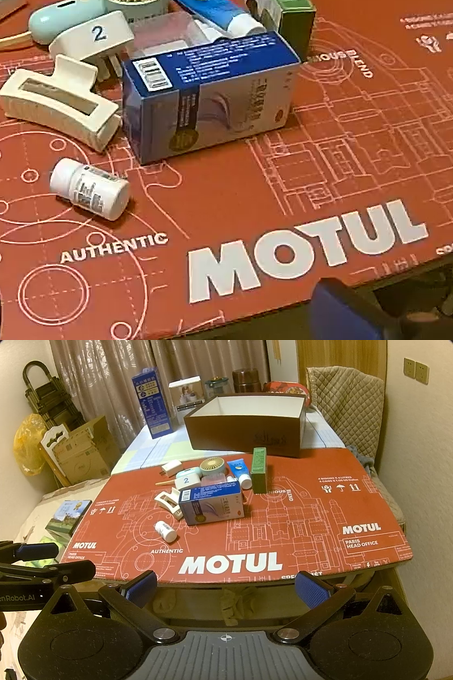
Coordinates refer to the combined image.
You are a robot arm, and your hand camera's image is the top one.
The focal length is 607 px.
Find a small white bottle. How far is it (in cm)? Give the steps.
Position in the image: (90, 187)
Opposite edges: (50, 172), (127, 205)
Size in the image = √((127 - 50)² + (205 - 172)²) = 84 px
Physical size ≈ 5.4 cm
Depth = focal length × physical size / size in the image = 607 × 5.4 / 84 = 39.0 cm
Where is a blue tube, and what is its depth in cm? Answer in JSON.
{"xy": [214, 12], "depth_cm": 52.2}
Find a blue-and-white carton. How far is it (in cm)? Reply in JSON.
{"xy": [210, 96], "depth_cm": 39.8}
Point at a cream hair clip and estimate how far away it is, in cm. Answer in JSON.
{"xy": [56, 104], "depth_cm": 42.1}
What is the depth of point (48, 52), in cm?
50.5
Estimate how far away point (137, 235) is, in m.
0.382
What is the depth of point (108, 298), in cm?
35.1
